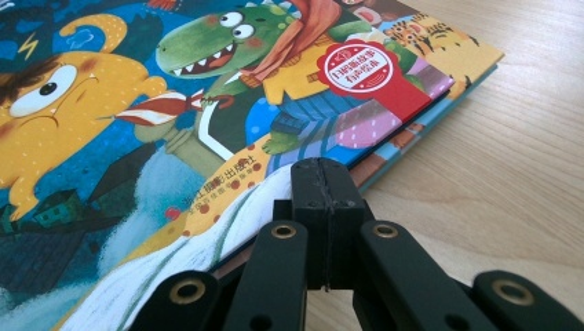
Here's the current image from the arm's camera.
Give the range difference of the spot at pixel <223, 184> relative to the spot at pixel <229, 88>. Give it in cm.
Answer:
-3.1 centimeters.
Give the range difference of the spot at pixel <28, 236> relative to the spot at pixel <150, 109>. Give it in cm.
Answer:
-3.1 centimeters.
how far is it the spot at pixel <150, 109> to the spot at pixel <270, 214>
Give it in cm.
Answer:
7.3 centimeters.
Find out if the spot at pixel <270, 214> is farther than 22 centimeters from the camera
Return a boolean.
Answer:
False
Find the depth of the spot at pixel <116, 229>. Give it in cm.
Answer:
9.3 centimeters.
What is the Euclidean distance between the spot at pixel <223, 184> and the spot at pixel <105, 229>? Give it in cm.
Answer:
3.9 centimeters.
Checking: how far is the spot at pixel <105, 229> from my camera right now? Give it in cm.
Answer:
9.3 centimeters.
